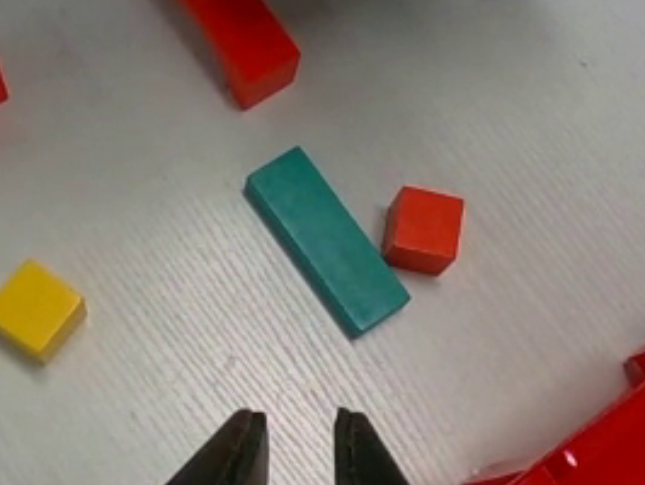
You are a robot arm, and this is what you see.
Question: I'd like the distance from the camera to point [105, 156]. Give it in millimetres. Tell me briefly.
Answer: Point [105, 156] lies at roughly 375 millimetres from the camera.

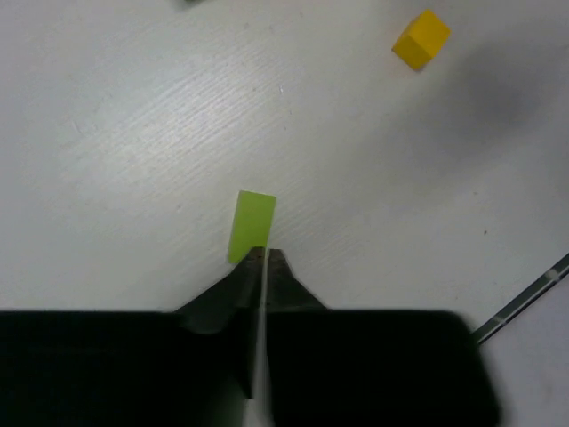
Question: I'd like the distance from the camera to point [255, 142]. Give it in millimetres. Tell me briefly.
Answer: Point [255, 142] lies at roughly 248 millimetres from the camera.

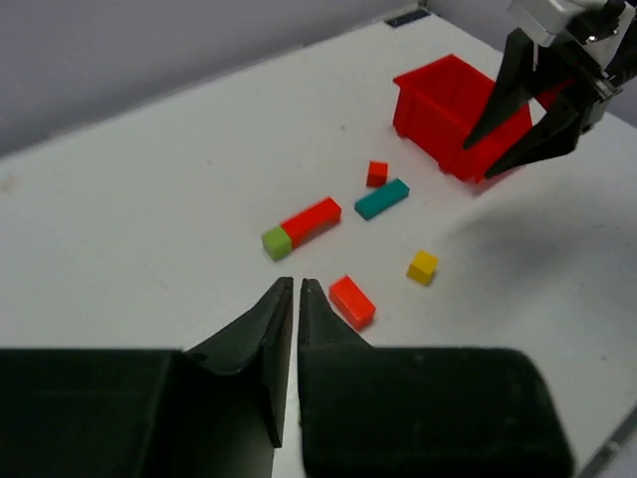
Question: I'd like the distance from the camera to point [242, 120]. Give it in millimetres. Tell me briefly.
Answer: Point [242, 120] lies at roughly 599 millimetres from the camera.

